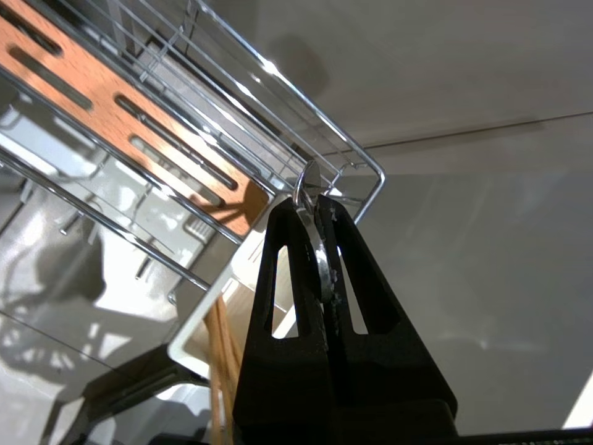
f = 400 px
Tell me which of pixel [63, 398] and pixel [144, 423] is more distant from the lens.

Pixel [63, 398].

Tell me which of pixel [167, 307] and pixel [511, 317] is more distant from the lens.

Pixel [167, 307].

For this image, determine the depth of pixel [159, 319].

Roughly 0.912 m.

